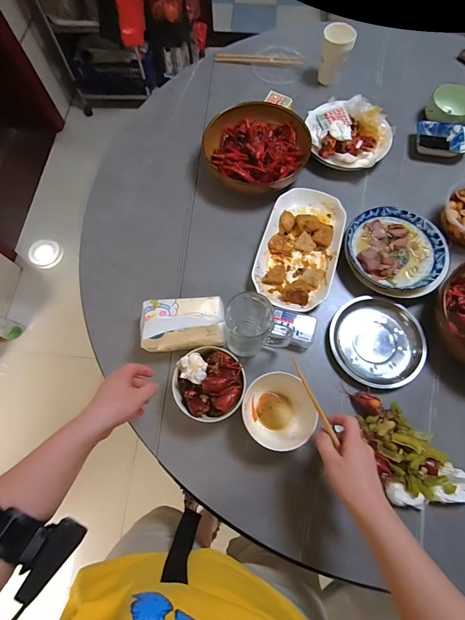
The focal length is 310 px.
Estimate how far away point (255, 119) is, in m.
0.67
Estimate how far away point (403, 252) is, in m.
0.60
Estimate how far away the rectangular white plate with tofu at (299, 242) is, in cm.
63.3
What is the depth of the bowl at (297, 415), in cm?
52.3
